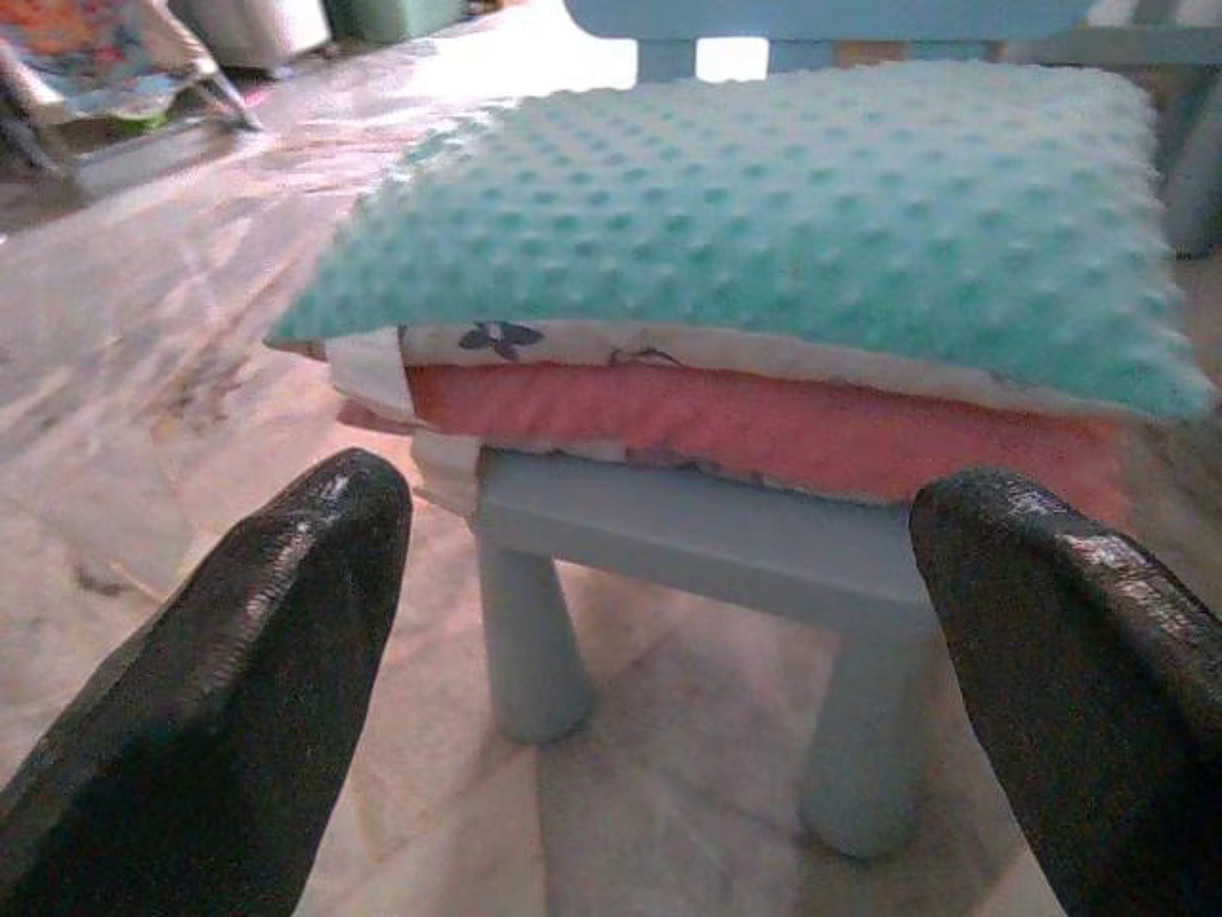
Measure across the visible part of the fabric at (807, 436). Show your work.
True span: about 35.2 cm
Edge pixels: (411, 386), (1119, 477)
Span in pixels = sqrt((1119 - 411)^2 + (477 - 386)^2) = 714 px
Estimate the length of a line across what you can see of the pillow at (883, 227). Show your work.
True span: about 38.4 cm
Edge pixels: (377, 192), (1166, 247)
Span in pixels = sqrt((1166 - 377)^2 + (247 - 192)^2) = 791 px
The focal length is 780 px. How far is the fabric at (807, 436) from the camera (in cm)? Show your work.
Distance from the camera = focal length * true span / span in pixels = 780 * 35.2 / 714 = 38.5 cm
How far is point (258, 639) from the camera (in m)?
0.063
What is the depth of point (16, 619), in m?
0.842
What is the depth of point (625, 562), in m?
0.460
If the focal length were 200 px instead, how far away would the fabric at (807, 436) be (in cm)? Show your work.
Distance from the camera = focal length * true span / span in pixels = 200 * 35.2 / 714 = 9.9 cm
